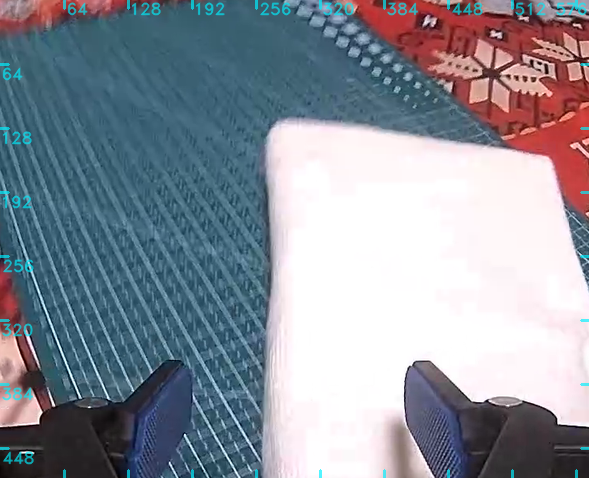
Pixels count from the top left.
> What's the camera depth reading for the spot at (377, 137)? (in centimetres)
28.5 cm.
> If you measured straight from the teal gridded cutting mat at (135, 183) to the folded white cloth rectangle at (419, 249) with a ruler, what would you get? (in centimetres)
14.8 cm.
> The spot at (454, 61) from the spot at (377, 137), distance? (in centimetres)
20.6 cm.
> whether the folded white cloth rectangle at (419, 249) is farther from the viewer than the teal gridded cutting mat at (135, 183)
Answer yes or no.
No.
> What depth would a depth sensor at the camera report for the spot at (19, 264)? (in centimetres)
25.7 cm.
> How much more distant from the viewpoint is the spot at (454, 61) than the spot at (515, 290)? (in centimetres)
21.8 cm.
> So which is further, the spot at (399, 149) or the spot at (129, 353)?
The spot at (399, 149).
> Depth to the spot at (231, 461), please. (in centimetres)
21.3 cm.
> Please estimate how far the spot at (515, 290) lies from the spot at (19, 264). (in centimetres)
21.1 cm.
